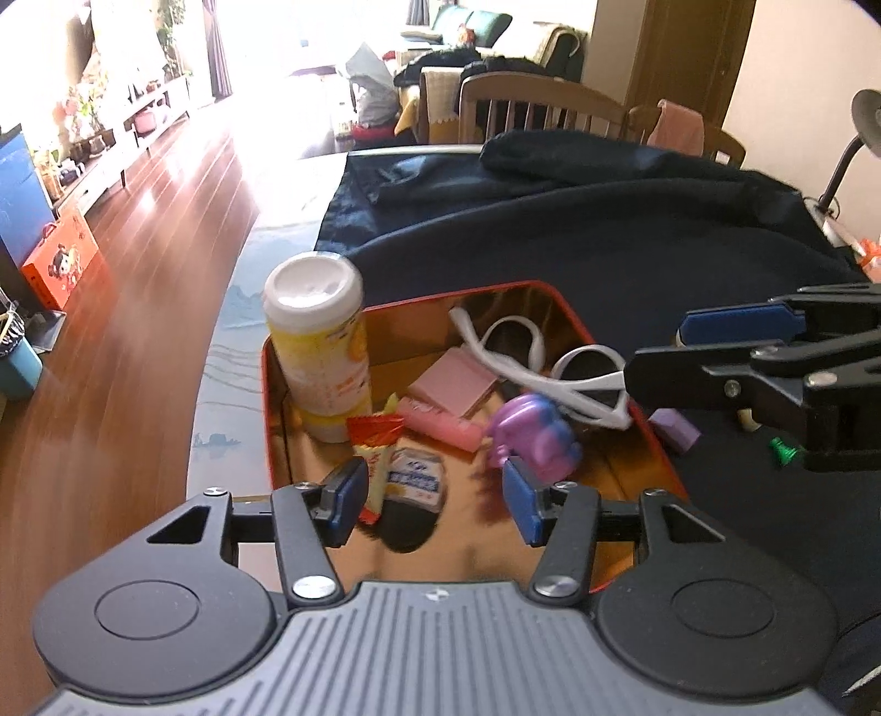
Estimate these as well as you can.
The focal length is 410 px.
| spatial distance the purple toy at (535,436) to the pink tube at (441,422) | 6.1 cm |
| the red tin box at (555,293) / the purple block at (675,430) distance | 12.7 cm |
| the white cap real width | 4.4 cm |
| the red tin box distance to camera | 25.3 cm |
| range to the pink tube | 23.7 cm |
